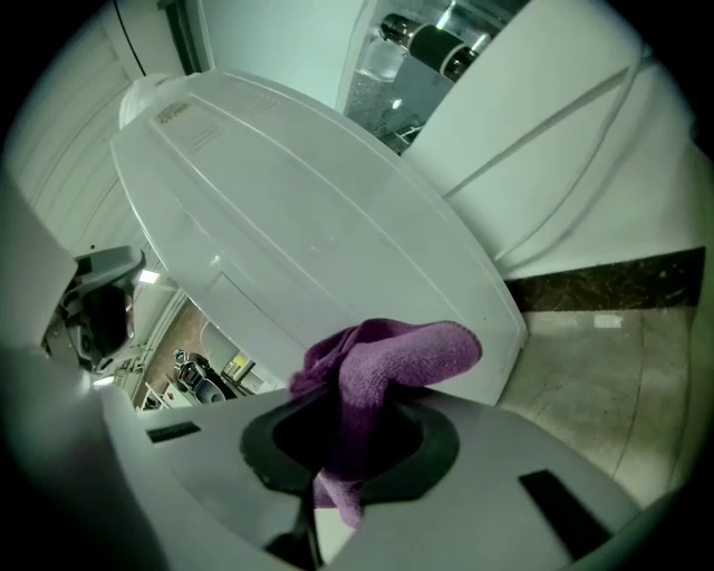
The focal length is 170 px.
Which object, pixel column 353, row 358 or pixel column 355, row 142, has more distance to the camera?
Looks like pixel column 355, row 142.
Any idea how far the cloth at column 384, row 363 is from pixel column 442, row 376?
They're about 31 millimetres apart.
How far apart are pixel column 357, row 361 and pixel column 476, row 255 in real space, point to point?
About 229 millimetres apart.
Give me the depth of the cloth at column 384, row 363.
I'd say 79 millimetres.
